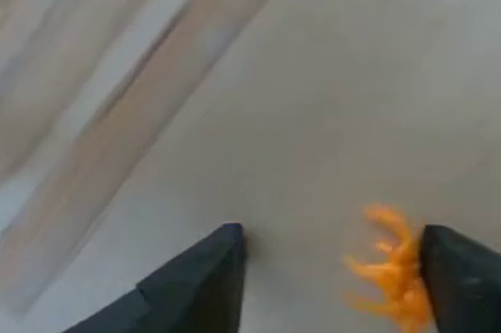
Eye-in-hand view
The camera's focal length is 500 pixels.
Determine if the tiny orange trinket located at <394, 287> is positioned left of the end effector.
No
